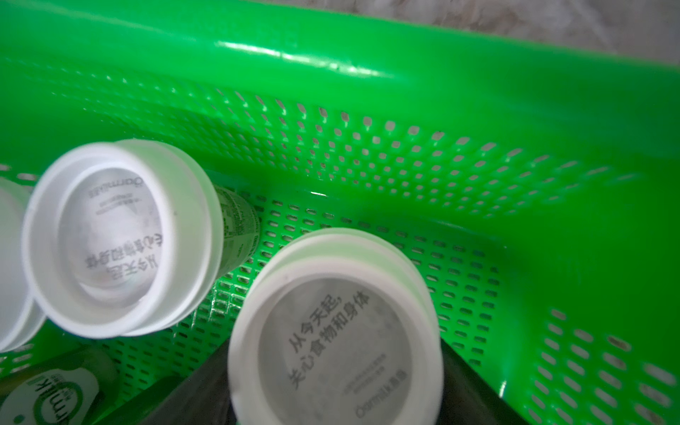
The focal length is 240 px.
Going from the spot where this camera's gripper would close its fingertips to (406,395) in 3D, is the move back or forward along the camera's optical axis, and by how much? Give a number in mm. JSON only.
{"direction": "back", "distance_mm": 25}

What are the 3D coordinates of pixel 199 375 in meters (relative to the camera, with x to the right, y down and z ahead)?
(-0.040, 0.046, 0.071)

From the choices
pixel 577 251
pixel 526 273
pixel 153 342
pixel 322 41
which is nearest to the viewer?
pixel 322 41

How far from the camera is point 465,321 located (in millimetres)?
143

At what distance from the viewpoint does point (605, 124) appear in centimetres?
5.3

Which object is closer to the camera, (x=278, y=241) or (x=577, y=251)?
(x=577, y=251)

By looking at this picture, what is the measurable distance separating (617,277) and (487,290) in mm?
55

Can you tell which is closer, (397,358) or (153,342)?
(397,358)

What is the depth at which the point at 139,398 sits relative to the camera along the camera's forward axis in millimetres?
144

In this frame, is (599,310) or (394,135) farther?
(599,310)

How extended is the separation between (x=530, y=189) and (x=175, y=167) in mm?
129

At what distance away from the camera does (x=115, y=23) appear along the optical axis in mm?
68

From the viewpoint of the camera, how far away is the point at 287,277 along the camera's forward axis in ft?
0.232

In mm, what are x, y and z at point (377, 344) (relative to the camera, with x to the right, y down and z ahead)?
(13, 38, 73)

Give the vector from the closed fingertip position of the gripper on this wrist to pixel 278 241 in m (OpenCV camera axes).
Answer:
(-0.038, -0.032, 0.061)

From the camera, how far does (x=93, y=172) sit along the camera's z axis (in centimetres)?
8.6

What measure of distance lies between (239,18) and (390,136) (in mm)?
52

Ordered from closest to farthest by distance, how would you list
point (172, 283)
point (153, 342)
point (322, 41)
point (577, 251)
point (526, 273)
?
point (322, 41) < point (172, 283) < point (577, 251) < point (526, 273) < point (153, 342)

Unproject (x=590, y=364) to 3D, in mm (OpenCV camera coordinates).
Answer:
(112, 63, 105)

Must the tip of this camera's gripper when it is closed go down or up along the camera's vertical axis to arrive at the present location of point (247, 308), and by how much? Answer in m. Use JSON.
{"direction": "up", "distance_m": 0.023}

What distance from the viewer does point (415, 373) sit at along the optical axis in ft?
0.226

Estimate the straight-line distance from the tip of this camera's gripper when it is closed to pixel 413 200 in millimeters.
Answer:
79

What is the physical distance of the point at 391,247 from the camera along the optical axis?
0.262ft

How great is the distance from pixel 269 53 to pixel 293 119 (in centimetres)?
2.3

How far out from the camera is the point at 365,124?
0.077 meters

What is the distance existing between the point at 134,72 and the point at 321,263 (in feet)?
0.301

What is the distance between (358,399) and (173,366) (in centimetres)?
15.8
